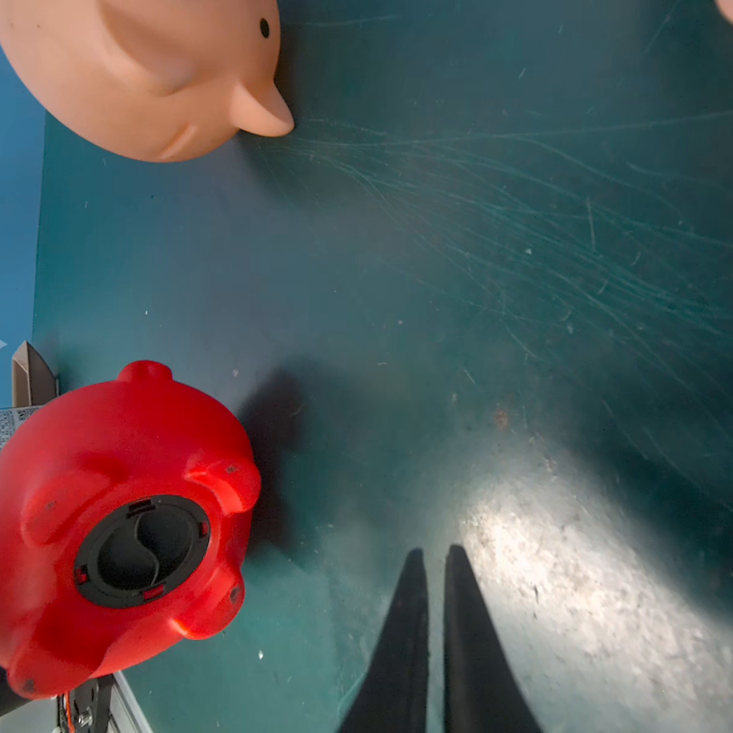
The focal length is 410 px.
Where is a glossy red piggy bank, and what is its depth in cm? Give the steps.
Location: (122, 487)
Edge pixels: (60, 397), (158, 652)
Span in the image = sqrt((158 - 60)^2 + (652 - 397)^2) = 273 px
Actual span ≈ 10.5 cm
Depth = focal length * actual span / span in the image = 410 * 10.5 / 273 = 15.8 cm
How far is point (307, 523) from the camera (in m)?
0.20
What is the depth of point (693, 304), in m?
0.11
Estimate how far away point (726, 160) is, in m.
0.10
